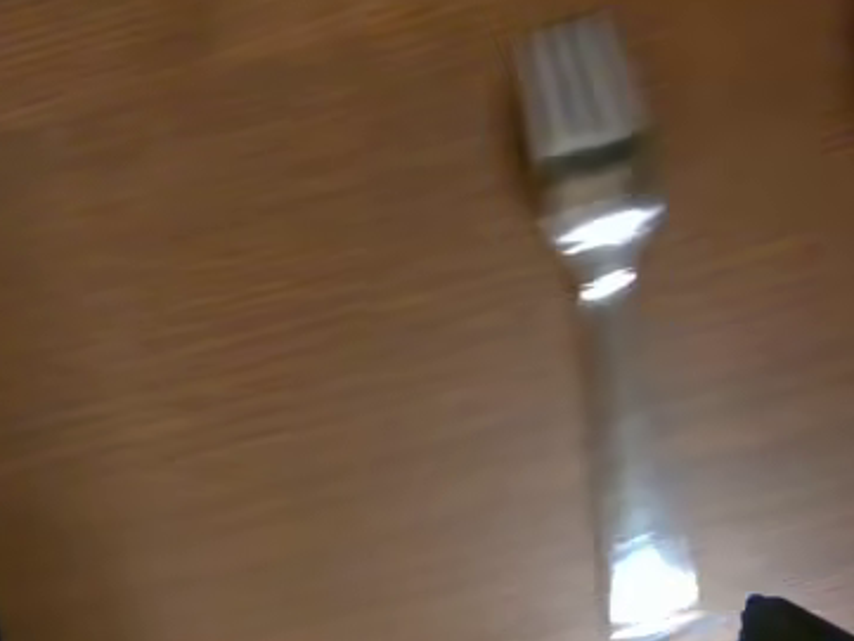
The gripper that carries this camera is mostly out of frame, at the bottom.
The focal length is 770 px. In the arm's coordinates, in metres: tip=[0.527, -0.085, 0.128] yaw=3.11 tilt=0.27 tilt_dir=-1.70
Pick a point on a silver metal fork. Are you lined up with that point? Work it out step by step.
Silver metal fork: pixel (585, 114)
Where the gripper would land: (349, 398)
Gap right in the picture ≈ 0.064 m
Gap up in the picture ≈ 0.081 m
Picture right, in the arm's axes = (cos(yaw), sin(yaw)) = (cos(3.11), sin(3.11)) = (-1.000, 0.032)
Picture up, in the arm's axes = (-sin(yaw), cos(yaw)) = (-0.032, -1.000)
Move = gap right · picture right + gap up · picture up = 0.064 · (-1.000, 0.032) + 0.081 · (-0.032, -1.000) = (-0.067, -0.079) m
New position = tip + move = (0.527, -0.085) + (-0.067, -0.079) = (0.460, -0.164) m
Distance to move = √((-0.067)² + (-0.079)²) = 0.104 m
Lined up (within 0.02 m)? 0.104 ≥ 0.02, so no
